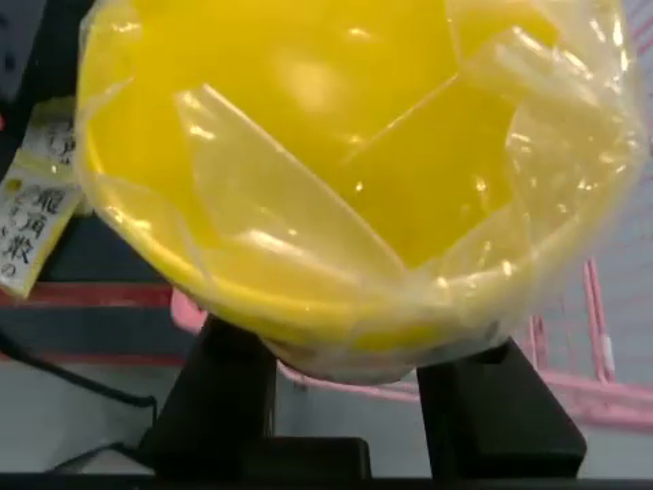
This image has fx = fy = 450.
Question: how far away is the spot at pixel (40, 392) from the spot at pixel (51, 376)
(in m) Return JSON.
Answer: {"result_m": 0.042}

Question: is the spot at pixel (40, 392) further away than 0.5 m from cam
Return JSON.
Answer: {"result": true}

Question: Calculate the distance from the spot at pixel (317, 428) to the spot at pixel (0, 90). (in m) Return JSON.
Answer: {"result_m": 0.945}

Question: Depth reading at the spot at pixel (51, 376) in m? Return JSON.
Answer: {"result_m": 0.996}

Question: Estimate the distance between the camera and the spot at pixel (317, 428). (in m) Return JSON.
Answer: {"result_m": 1.002}

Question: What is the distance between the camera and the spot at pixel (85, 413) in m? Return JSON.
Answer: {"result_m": 0.973}

